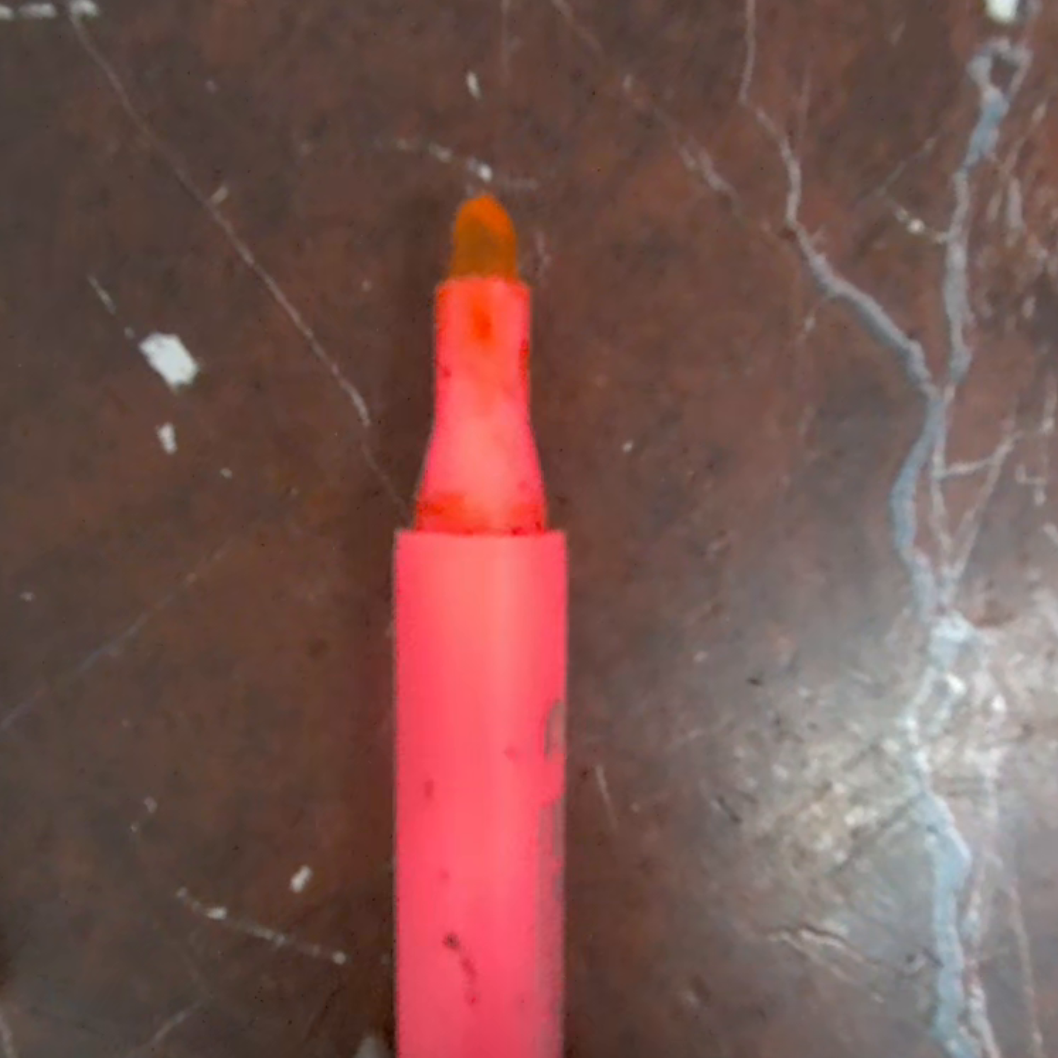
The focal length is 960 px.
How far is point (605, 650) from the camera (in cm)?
9.2
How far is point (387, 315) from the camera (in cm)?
8.9
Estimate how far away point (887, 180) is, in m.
0.087
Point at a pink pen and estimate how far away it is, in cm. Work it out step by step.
Position in the image: (479, 562)
Endpoints: (397, 820), (561, 820)
Span in pixels = 561 − 397 = 164 px
Physical span ≈ 1.4 cm
Distance = focal length × physical span / span in pixels = 960 × 1.4 / 164 = 8.2 cm
